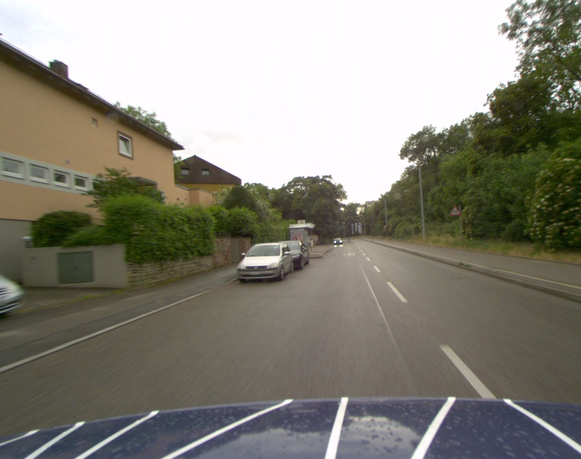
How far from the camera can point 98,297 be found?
35.8 ft

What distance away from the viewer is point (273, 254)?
1450 cm

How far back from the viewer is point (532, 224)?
44.8ft

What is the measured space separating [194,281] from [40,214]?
6.85 meters

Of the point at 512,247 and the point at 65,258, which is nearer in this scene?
the point at 65,258

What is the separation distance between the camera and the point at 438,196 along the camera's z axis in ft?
122

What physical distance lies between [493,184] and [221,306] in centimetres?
1918

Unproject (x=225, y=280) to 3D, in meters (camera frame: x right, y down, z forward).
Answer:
(-2.40, 2.02, 13.14)

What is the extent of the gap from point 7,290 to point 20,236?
7.29m

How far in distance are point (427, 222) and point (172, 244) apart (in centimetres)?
3587

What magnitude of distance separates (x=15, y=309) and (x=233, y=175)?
3881 cm

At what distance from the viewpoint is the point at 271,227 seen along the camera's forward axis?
2922cm

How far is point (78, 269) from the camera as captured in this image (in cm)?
1233

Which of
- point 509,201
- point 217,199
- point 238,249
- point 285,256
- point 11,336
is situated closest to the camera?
point 11,336

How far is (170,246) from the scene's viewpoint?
14023 millimetres

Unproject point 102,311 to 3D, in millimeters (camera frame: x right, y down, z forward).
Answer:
(-4450, 2024, 8621)

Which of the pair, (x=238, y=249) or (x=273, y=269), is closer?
(x=273, y=269)

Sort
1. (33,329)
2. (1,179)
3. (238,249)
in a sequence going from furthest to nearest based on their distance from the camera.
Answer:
1. (238,249)
2. (1,179)
3. (33,329)

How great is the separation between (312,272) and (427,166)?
145ft

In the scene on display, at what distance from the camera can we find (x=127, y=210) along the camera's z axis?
1205 cm

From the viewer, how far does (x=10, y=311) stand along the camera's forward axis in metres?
7.73

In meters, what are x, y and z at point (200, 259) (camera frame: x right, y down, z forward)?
(-4.21, 1.51, 16.63)

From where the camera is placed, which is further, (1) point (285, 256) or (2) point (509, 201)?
(2) point (509, 201)
